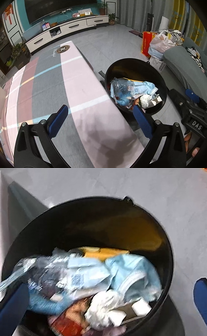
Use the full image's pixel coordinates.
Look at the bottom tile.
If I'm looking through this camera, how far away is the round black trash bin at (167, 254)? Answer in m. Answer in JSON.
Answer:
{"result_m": 0.224}
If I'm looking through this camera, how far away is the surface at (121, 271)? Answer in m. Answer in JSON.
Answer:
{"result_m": 0.245}
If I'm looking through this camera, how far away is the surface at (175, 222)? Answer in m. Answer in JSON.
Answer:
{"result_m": 0.775}
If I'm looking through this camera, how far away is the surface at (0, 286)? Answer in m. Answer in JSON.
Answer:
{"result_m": 0.226}
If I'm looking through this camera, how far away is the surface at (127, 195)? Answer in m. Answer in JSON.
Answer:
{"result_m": 0.945}
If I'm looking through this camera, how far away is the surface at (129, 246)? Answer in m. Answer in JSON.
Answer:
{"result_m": 0.323}
